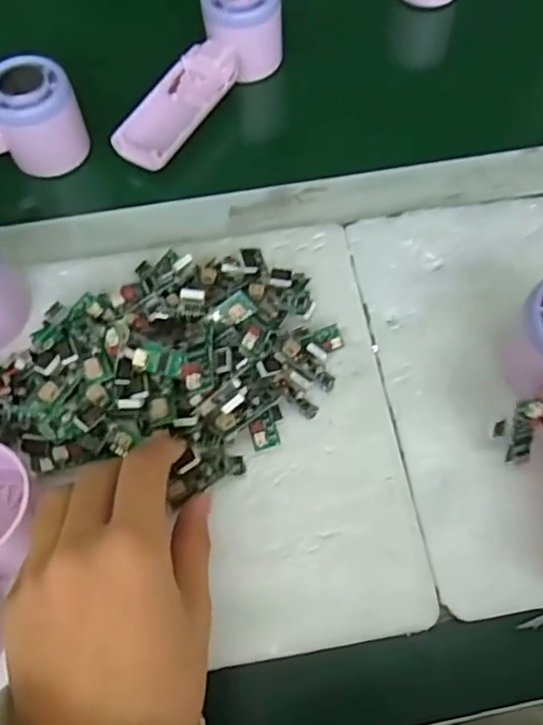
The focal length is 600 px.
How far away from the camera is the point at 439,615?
0.29m

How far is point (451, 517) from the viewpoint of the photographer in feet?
1.01

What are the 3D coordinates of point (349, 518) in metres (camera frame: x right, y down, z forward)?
(0.041, 0.082, 0.308)

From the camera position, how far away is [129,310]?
34.1 cm

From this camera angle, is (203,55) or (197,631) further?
(203,55)

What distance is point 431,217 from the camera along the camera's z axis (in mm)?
394

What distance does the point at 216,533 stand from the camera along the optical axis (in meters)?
0.30

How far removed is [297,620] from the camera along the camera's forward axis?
28.7 cm

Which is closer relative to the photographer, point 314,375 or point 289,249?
point 314,375

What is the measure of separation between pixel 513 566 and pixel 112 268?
0.29m

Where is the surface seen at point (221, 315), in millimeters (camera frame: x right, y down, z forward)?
(-27, -24, 329)

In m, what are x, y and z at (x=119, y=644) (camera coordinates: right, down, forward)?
(-0.054, 0.101, 0.211)

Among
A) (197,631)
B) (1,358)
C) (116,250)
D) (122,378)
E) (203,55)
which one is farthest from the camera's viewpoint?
(203,55)

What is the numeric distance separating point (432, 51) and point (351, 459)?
41.3 centimetres

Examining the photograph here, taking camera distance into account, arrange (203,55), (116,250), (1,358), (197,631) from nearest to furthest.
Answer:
(197,631) → (1,358) → (116,250) → (203,55)

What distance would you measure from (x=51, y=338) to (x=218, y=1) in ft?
0.90

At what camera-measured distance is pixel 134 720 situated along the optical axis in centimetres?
20.2

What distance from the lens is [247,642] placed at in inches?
10.99

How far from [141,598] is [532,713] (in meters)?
0.33

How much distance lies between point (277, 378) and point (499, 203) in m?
0.20

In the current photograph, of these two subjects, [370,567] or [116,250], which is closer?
[370,567]

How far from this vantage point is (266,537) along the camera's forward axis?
305mm

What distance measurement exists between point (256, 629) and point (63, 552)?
0.11m
